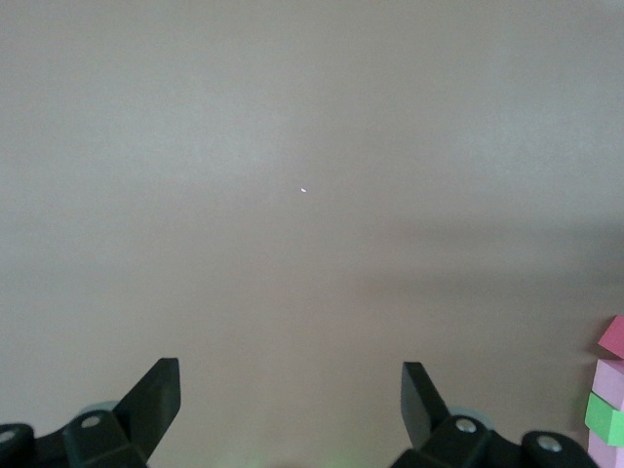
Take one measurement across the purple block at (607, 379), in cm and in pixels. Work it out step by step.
Real size ≈ 7.0 cm
Opposite edges: (607, 360), (607, 402)
Size in the image = 402 - 360 = 42 px
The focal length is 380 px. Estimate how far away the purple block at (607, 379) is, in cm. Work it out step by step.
Distance from the camera = focal length × real size / size in the image = 380 × 7.0 / 42 = 63.3 cm
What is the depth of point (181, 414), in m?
0.684
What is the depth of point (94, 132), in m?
0.609
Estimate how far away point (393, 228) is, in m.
0.620
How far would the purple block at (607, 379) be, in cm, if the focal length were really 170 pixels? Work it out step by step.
Distance from the camera = focal length × real size / size in the image = 170 × 7.0 / 42 = 28.3 cm
